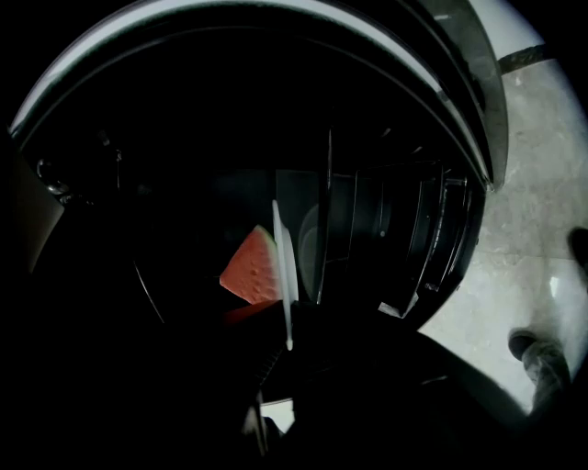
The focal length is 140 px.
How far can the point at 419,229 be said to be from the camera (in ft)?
1.20

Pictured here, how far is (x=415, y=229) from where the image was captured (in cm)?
37.0

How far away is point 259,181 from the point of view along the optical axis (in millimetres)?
319

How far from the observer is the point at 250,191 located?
31.8 cm

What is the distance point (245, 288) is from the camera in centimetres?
13.6

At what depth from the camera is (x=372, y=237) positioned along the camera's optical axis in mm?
472

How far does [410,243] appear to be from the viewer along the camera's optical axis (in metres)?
0.39

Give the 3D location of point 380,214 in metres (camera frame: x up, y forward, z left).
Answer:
(0.072, 0.463, -0.324)

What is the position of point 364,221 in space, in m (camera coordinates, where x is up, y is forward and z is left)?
(0.041, 0.437, -0.239)

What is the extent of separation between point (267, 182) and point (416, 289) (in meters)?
0.41

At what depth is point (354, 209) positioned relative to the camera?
0.41 m

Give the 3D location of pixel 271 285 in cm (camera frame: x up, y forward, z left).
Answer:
(-5.1, 13.1, 2.2)

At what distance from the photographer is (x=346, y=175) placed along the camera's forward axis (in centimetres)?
36.8
